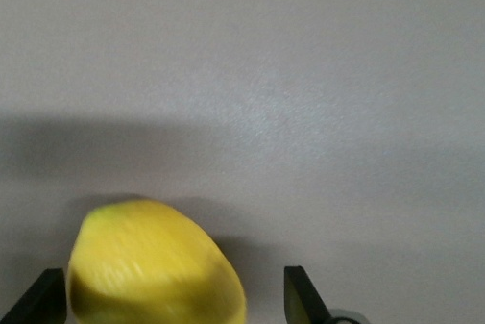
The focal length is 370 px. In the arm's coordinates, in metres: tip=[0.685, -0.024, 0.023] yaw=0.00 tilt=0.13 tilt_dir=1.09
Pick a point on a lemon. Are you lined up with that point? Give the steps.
Lemon: pixel (155, 285)
Spot straight below the gripper: (175, 272)
Error right in the picture ≈ -0.007 m
Error up in the picture ≈ 0.008 m, ignoring height (the point only appears below the landing spot because of the viewpoint)
Picture right, in the arm's axes = (cos(yaw), sin(yaw)) = (cos(0.00), sin(0.00)) = (1.000, 0.000)
Picture up, in the arm's axes = (-sin(yaw), cos(yaw)) = (0.000, 1.000)
Move = error right × picture right + error up × picture up = -0.007 × (1.000, 0.000) + 0.008 × (0.000, 1.000) = (-0.007, 0.008) m
New position = tip + move = (0.685, -0.024) + (-0.007, 0.008) = (0.678, -0.016) m
Distance to move = √((-0.007)² + 0.008²) = 0.011 m
Lined up (within 0.02 m)? 0.011 < 0.02, so yes
